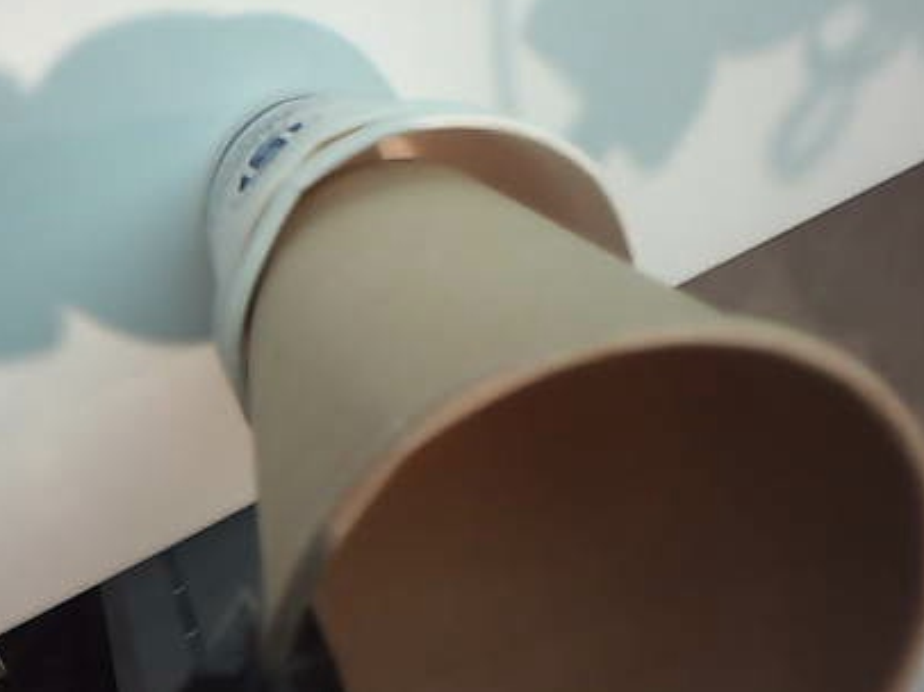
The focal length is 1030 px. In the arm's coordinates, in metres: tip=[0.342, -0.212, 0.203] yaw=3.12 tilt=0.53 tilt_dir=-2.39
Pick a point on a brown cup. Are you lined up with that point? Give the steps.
Brown cup: at (535, 460)
Where the gripper would land: (64, 290)
Gap right in the image ≈ 0.058 m
Gap up in the image ≈ -0.007 m
Image right, in the arm's axes = (cos(yaw), sin(yaw)) = (cos(3.12), sin(3.12)) = (-1.000, 0.022)
Image up, in the arm's axes = (-sin(yaw), cos(yaw)) = (-0.022, -1.000)
Move = gap right × image right + gap up × image up = 0.058 × (-1.000, 0.022) + (-0.007) × (-0.022, -1.000) = (-0.058, 0.008) m
New position = tip + move = (0.342, -0.212) + (-0.058, 0.008) = (0.284, -0.204) m
Length of the move = √((-0.058)² + 0.008²) = 0.059 m
Lined up (within 0.02 m)? 0.059 ≥ 0.02, so no
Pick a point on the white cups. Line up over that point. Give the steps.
White cups: at (271, 178)
Where the gripper would land: (64, 290)
Gap right in the image ≈ 0.028 m
Gap up in the image ≈ 0.034 m
Image right, in the arm's axes = (cos(yaw), sin(yaw)) = (cos(3.12), sin(3.12)) = (-1.000, 0.022)
Image up, in the arm's axes = (-sin(yaw), cos(yaw)) = (-0.022, -1.000)
Move = gap right × image right + gap up × image up = 0.028 × (-1.000, 0.022) + 0.034 × (-0.022, -1.000) = (-0.029, -0.033) m
New position = tip + move = (0.342, -0.212) + (-0.029, -0.033) = (0.313, -0.245) m
Length of the move = √((-0.029)² + (-0.033)²) = 0.044 m
Lined up before the move (within 0.02 m)? 0.044 ≥ 0.02, so no
